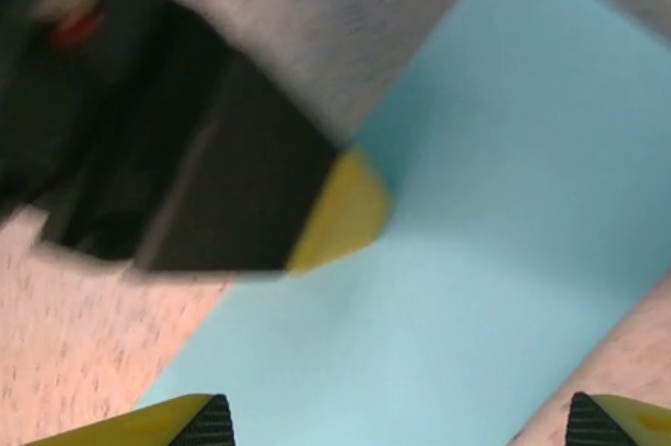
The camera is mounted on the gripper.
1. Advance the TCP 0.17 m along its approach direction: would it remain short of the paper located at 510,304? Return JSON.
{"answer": false}
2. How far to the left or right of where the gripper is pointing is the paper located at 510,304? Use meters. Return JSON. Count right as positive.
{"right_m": 0.034}
